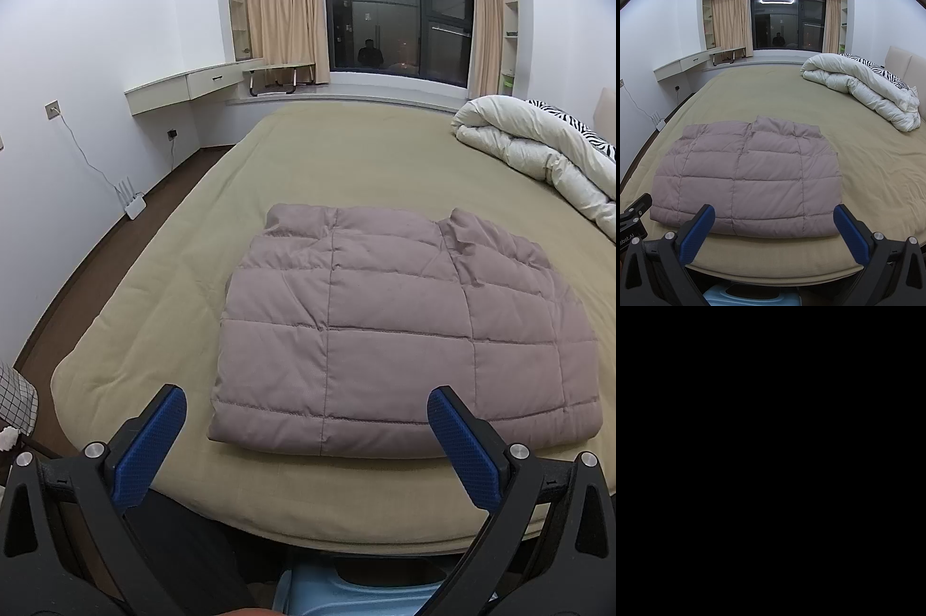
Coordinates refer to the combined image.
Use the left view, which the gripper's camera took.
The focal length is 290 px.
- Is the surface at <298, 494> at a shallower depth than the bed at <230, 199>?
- yep
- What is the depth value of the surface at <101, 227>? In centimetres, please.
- ~133 cm
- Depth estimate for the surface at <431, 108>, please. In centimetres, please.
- ~167 cm
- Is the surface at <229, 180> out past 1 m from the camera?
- nope
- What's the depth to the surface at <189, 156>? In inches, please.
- ~80 in
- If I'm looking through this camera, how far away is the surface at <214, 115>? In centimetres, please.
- ~190 cm
